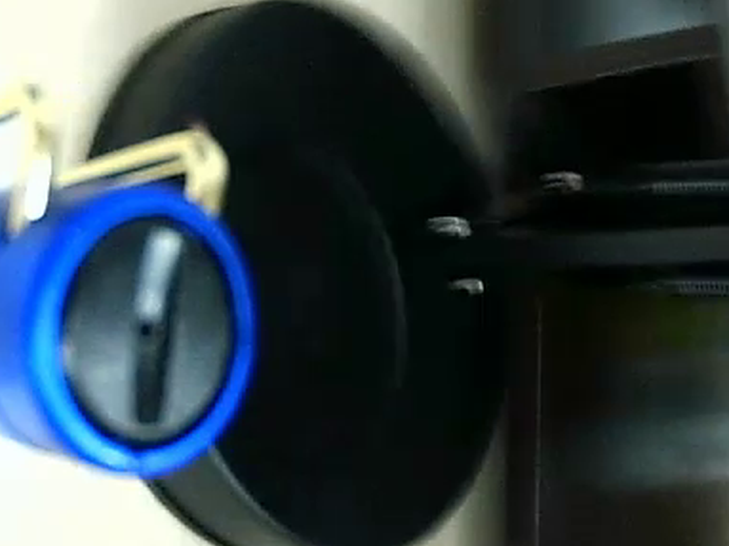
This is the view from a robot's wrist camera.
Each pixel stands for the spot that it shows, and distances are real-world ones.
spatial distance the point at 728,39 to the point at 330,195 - 0.127 metres.
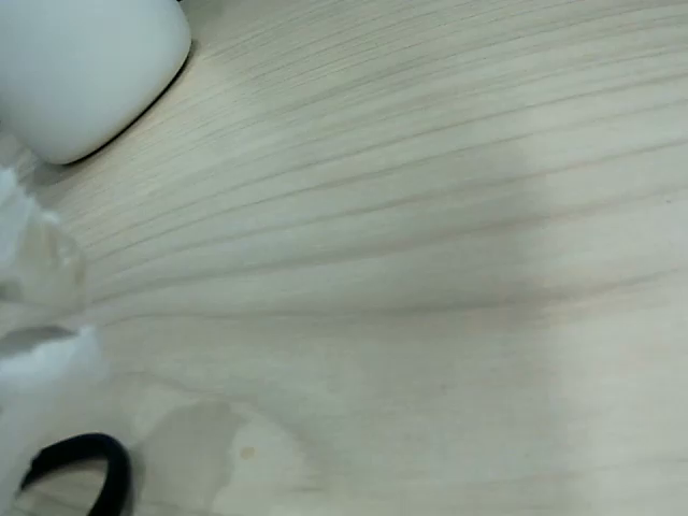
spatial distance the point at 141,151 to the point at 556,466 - 0.153 metres.
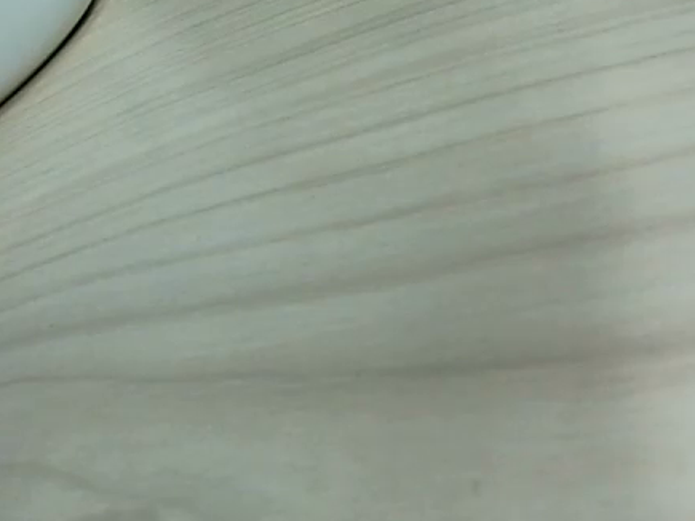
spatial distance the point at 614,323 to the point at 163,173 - 0.077 metres.
